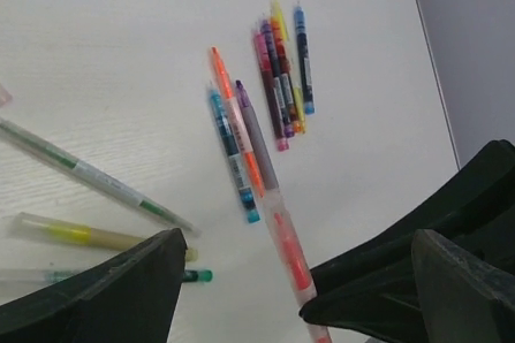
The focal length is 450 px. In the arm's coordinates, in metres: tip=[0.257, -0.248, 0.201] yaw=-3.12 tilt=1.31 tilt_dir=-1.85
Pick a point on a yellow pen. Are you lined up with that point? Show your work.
Yellow pen: at (278, 15)
Spot straight below the gripper: (77, 276)
Gap right in the image ~ 0.151 m
Gap up in the image ~ 0.266 m
Image right, in the arm's axes = (cos(yaw), sin(yaw)) = (cos(-3.12), sin(-3.12)) = (-1.000, -0.022)
Image up, in the arm's axes = (-sin(yaw), cos(yaw)) = (0.022, -1.000)
Move = gap right * image right + gap up * image up = 0.151 * (-1.000, -0.022) + 0.266 * (0.022, -1.000) = (-0.145, -0.269) m
New position = tip + move = (0.257, -0.248) + (-0.145, -0.269) = (0.112, -0.517) m
Distance to move = sqrt((-0.145)**2 + (-0.269)**2) = 0.306 m
Lined up (within 0.02 m)? 0.306 >= 0.02, so no
